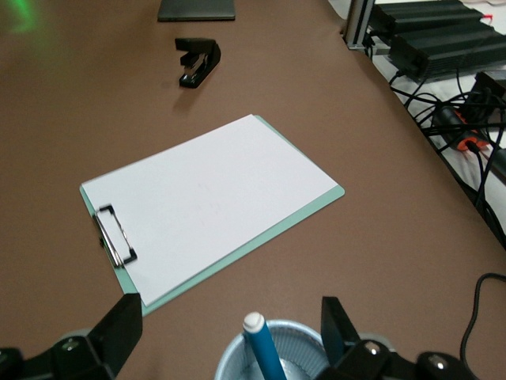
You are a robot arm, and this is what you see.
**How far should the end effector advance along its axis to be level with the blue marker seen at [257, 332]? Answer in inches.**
Around 1.2 inches to go.

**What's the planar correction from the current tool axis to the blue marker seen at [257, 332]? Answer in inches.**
The gripper should go 0.5 inches to the right and 1.4 inches down.

